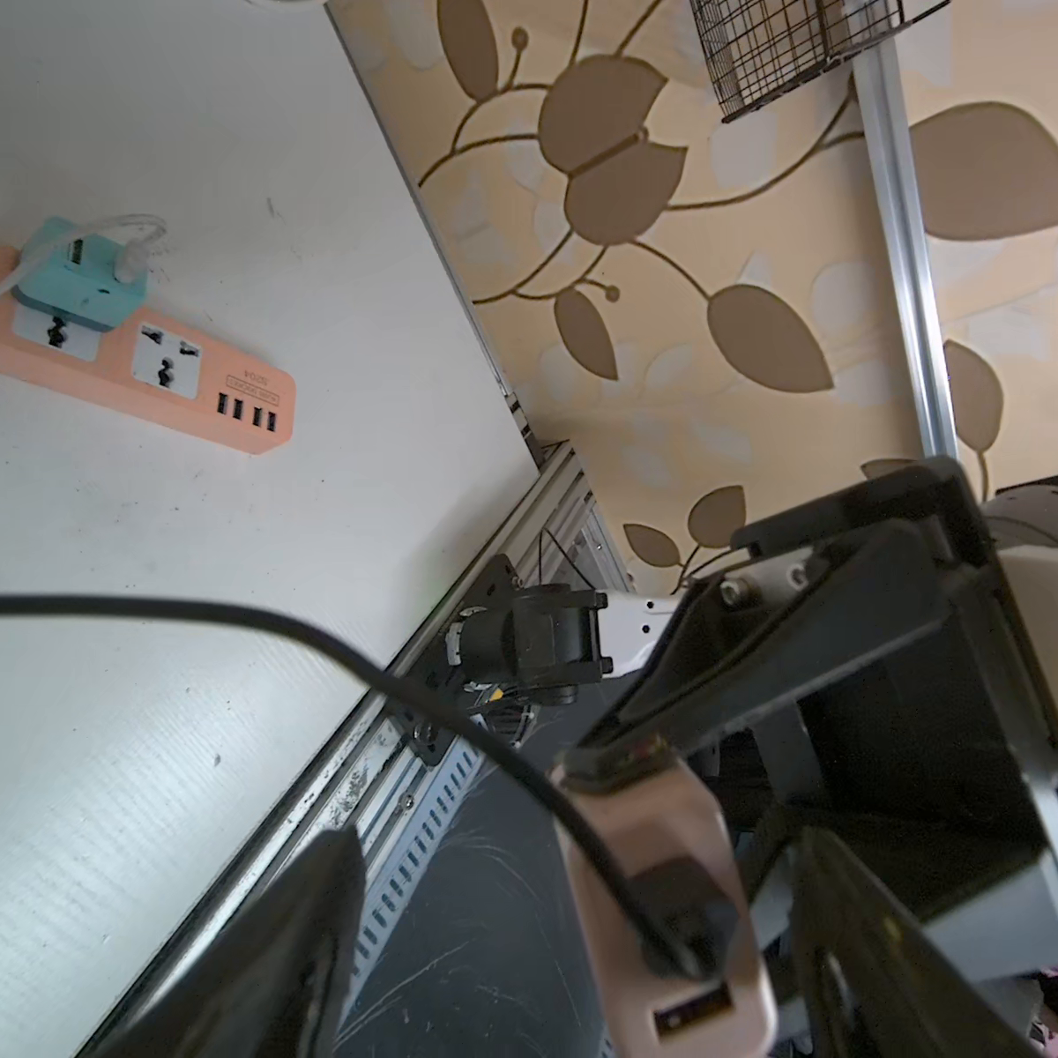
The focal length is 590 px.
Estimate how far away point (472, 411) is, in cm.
60.5
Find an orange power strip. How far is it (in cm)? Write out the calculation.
Pixel: (152, 368)
Edge pixels: (112, 407), (144, 305)
Size in the image = sqrt((144 - 112)^2 + (407 - 305)^2) = 107 px
Real size: about 5.6 cm
Distance = focal length * real size / size in the image = 590 * 5.6 / 107 = 30.9 cm
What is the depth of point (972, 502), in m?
0.139
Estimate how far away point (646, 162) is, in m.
0.571
